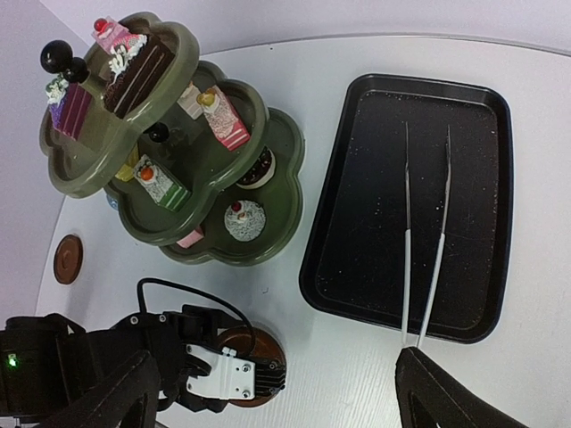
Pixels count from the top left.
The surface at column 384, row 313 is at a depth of 33.1 centimeters.
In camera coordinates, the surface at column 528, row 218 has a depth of 29.9 centimeters.
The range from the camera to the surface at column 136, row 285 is 46.6 centimeters.
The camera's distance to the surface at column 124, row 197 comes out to 34.2 centimeters.
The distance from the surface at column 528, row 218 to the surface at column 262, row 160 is 36.6 centimeters.
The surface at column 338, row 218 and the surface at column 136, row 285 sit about 34.4 centimeters from each other.
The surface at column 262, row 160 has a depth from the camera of 41.7 centimeters.
